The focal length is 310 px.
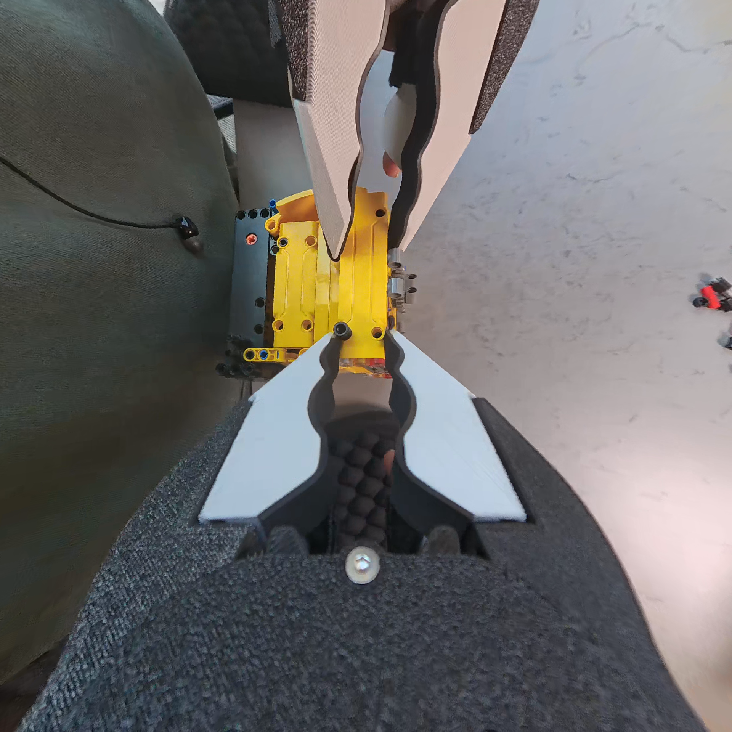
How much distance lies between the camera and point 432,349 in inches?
9.54

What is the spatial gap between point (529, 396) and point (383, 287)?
151mm

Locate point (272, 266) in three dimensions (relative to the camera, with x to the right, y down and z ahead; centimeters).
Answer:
(-5.5, -5.9, 18.1)

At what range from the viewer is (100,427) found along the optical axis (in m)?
0.144

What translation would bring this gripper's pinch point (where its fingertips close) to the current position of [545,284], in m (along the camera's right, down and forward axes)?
(0.135, -0.047, 0.077)

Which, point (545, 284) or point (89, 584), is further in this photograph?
point (545, 284)

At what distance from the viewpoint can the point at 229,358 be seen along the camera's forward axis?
0.171m

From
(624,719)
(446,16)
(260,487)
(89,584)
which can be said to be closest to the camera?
(624,719)

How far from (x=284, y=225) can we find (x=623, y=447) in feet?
0.900

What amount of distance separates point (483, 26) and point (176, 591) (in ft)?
0.611

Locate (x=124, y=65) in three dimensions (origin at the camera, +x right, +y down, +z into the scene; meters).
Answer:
(-0.120, -0.149, 0.152)

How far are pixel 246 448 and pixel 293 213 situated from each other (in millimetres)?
145

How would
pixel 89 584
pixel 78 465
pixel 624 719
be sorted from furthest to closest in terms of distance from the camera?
1. pixel 89 584
2. pixel 78 465
3. pixel 624 719

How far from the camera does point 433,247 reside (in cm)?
24.2

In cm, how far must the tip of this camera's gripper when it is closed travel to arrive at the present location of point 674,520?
25.7

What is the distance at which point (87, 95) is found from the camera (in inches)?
5.29

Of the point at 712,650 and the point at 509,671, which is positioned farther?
the point at 712,650

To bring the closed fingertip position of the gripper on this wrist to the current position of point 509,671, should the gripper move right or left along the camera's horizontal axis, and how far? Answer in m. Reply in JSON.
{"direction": "right", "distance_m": 0.019}

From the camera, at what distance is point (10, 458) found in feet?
0.375

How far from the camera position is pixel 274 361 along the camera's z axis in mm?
165

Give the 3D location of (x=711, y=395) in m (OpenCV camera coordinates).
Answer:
(0.240, 0.021, 0.213)

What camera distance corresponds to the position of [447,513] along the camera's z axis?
65 mm

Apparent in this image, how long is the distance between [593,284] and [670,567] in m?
0.207

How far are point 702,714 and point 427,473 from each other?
1.110 ft

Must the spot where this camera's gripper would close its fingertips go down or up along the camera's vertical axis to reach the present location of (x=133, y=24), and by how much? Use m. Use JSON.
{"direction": "up", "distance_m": 0.170}

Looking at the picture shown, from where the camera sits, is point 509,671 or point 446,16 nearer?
point 509,671

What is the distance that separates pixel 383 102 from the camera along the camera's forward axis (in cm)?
24.8
